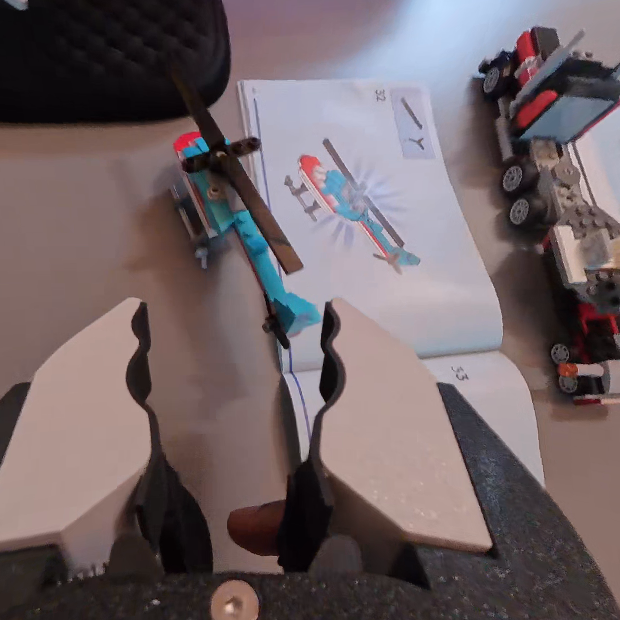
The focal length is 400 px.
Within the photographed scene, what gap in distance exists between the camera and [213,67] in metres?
0.25

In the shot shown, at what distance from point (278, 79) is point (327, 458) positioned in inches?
10.95

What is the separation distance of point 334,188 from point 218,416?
0.512 feet

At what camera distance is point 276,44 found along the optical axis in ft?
0.96

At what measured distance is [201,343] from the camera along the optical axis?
20.7cm

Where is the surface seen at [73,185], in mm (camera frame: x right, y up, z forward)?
(-138, 72, 217)

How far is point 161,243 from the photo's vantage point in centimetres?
22.0

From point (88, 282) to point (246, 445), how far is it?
0.12m

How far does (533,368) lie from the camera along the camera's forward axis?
25.5cm

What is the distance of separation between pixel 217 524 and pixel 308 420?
6.5cm

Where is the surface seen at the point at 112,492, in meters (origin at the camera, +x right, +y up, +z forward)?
(-0.033, -0.030, 0.061)

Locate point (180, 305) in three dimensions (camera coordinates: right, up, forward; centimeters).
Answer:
(-7.2, 0.2, 21.1)

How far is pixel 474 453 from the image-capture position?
3.17 inches

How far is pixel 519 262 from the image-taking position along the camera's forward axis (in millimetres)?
279

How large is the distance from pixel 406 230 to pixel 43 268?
0.21m

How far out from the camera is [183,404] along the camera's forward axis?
7.65 inches

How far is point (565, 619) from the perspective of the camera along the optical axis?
58 mm
